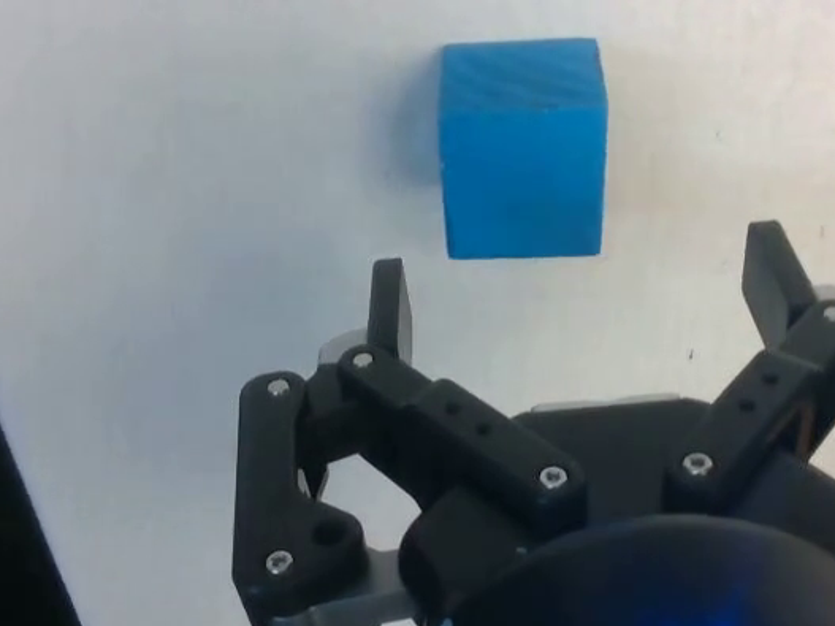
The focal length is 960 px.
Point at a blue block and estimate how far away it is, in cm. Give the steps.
Position in the image: (522, 103)
Edges: (522, 41), (522, 257)
Size in pixels = 257 − 41 = 216 px
Real size ≈ 6.8 cm
Depth = focal length × real size / size in pixels = 960 × 6.8 / 216 = 30.2 cm
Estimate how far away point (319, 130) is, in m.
0.331
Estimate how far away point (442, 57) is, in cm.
31.2
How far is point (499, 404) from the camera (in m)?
0.413
